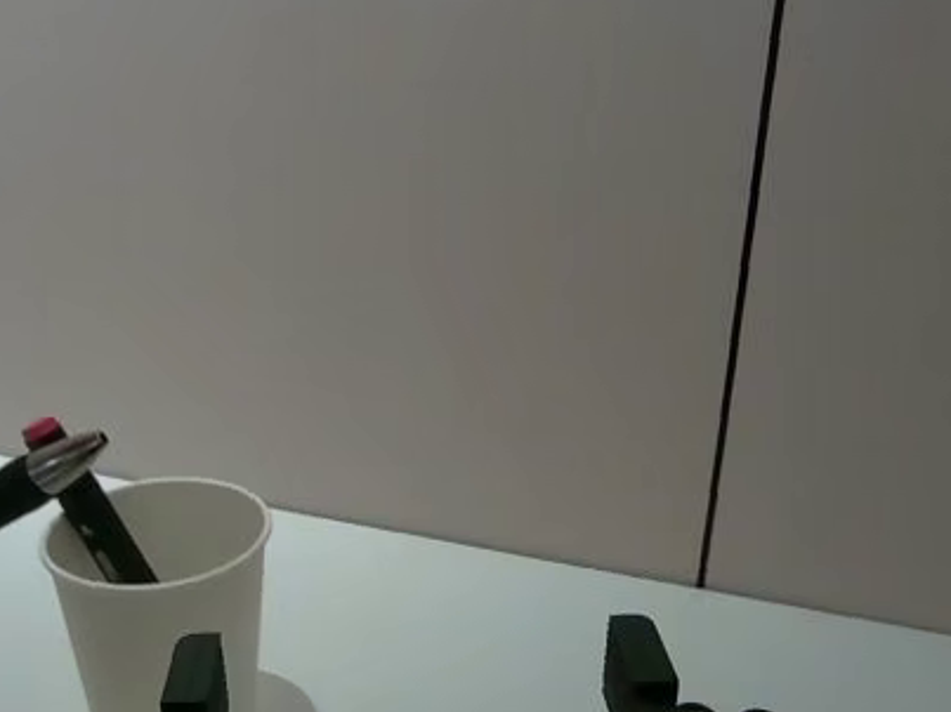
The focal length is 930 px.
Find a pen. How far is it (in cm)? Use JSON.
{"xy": [93, 515], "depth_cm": 37.0}
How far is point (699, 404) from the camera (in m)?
0.48
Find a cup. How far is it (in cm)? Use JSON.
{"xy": [201, 531], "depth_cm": 39.5}
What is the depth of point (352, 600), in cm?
51.1
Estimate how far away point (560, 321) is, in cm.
49.8
